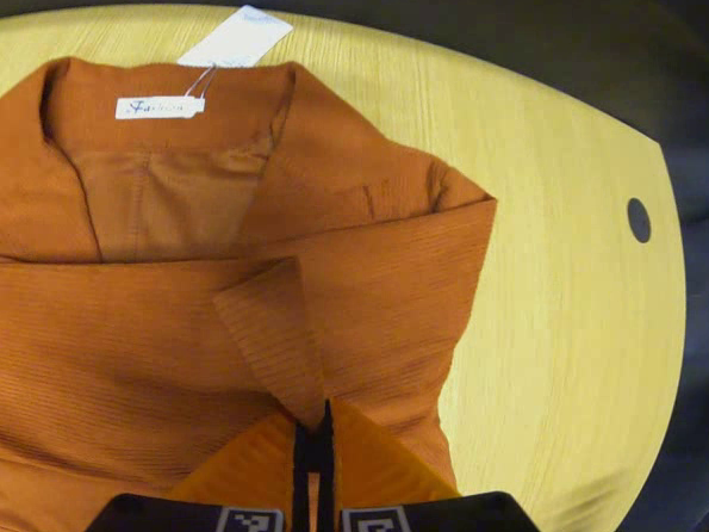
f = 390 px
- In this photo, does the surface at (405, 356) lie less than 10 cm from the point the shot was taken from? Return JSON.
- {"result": false}
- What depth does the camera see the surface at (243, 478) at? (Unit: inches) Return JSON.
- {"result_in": 3.5}
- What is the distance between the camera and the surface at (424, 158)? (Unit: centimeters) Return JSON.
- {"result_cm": 24.1}
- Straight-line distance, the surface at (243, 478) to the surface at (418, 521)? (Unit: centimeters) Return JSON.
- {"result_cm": 5.1}
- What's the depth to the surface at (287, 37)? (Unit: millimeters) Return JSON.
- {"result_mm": 231}
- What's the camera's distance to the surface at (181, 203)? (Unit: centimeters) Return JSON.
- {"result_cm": 20.6}
